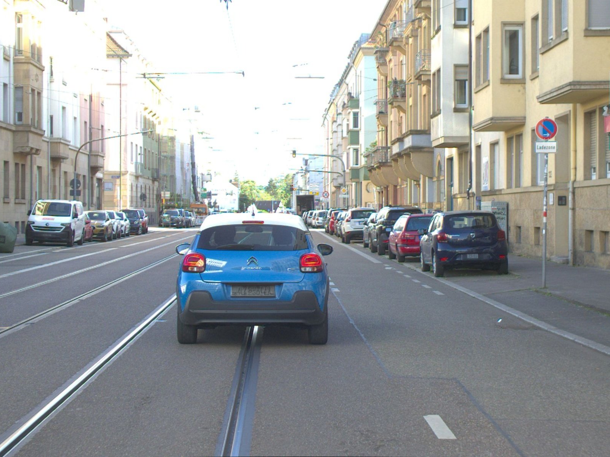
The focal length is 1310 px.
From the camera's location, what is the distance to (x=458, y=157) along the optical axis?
5723cm

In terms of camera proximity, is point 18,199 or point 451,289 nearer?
point 451,289

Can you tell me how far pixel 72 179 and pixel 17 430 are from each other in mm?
67579

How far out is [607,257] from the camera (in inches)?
1192

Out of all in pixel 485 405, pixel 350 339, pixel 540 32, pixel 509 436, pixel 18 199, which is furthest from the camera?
pixel 18 199

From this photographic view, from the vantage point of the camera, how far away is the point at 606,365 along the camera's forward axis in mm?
14039

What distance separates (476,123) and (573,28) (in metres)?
20.1

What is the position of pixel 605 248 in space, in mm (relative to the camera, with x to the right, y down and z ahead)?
(7136, 467, 31112)

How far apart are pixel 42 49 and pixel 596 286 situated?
42446 mm

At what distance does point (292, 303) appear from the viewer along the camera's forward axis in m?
13.6

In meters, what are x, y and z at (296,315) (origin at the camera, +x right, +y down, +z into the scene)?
(-0.09, 0.91, 13.63)

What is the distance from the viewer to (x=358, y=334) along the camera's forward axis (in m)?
16.9

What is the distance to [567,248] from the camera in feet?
114

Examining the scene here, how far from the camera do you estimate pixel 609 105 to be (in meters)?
30.3

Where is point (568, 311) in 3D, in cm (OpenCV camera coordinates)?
(422, 133, 2098)

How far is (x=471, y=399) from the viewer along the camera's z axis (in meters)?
11.0

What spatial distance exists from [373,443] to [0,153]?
50117 mm

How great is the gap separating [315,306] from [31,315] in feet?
23.3

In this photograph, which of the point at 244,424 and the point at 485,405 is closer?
the point at 244,424

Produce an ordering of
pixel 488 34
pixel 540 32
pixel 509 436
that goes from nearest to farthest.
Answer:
pixel 509 436, pixel 540 32, pixel 488 34

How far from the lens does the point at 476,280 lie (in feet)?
96.7

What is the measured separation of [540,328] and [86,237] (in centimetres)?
3909

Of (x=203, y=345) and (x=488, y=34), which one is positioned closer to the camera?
(x=203, y=345)
